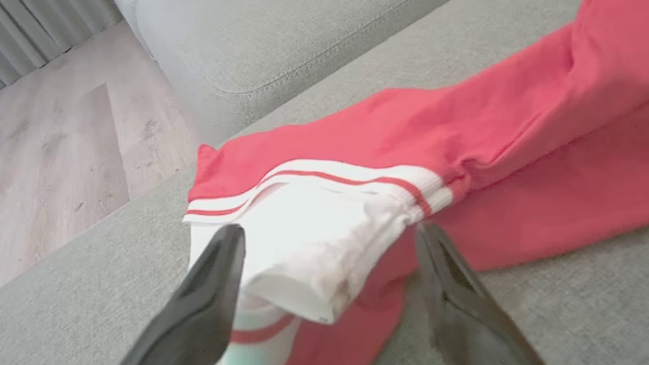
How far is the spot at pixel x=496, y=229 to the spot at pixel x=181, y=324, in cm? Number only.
11.3
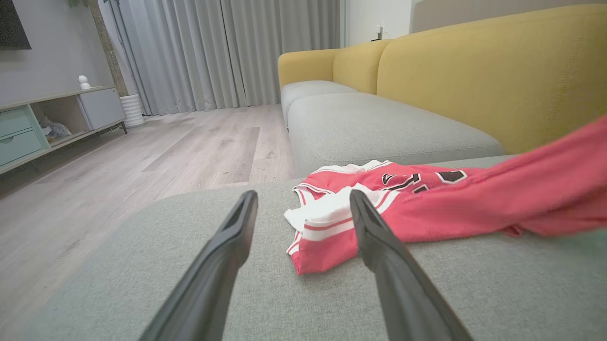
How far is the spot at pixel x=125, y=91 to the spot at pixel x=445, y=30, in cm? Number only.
327.2
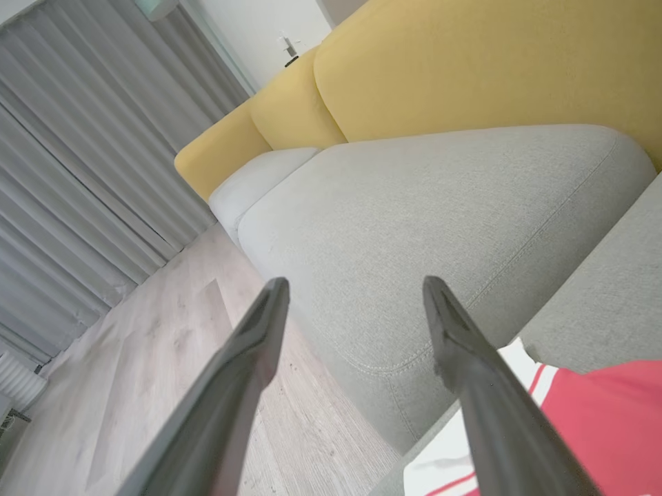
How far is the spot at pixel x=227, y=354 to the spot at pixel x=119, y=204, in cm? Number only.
350.1
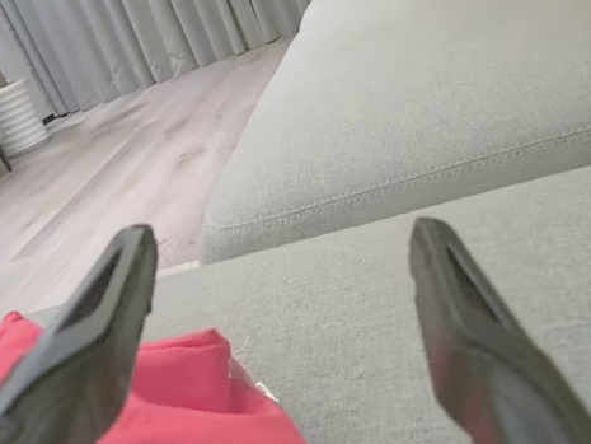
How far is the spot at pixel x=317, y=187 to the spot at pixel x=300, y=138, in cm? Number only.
11.1
